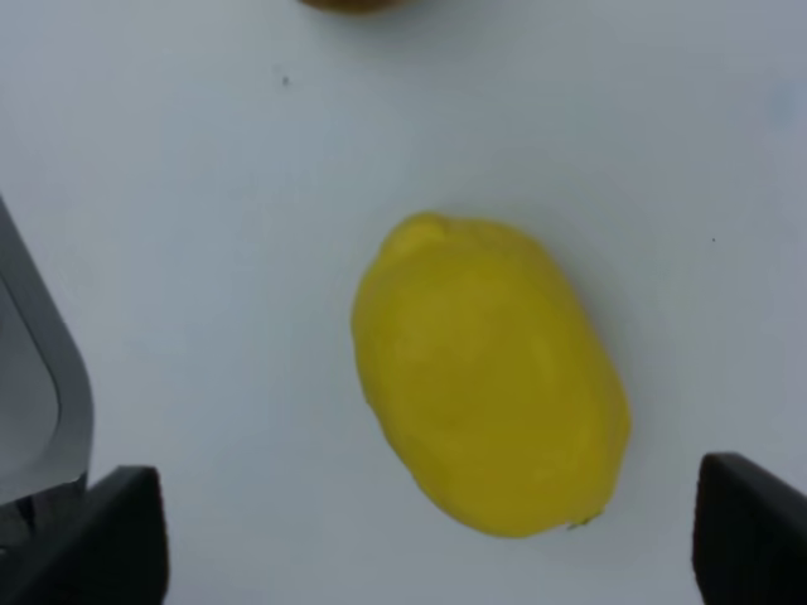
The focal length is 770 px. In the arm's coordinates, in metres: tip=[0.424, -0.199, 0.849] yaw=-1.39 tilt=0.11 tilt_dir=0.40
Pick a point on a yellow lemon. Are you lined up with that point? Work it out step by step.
Yellow lemon: at (492, 378)
Where the gripper would land: (414, 357)
Gap right in the image ≈ 0.018 m
Gap up in the image ≈ -0.005 m
Image right, in the arm's axes = (cos(yaw), sin(yaw)) = (cos(-1.39), sin(-1.39)) = (0.180, -0.984)
Image up, in the arm's axes = (-sin(yaw), cos(yaw)) = (0.984, 0.180)
Move = gap right * image right + gap up * image up = 0.018 * (0.180, -0.984) + (-0.005) * (0.984, 0.180) = (-0.002, -0.019) m
Goal = tip + move = (0.424, -0.199) + (-0.002, -0.019) = (0.422, -0.218) m
Length of the move = sqrt((-0.002)^2 + (-0.019)^2) = 0.019 m
Lined up (within 0.02 m)? 0.019 < 0.02, so yes
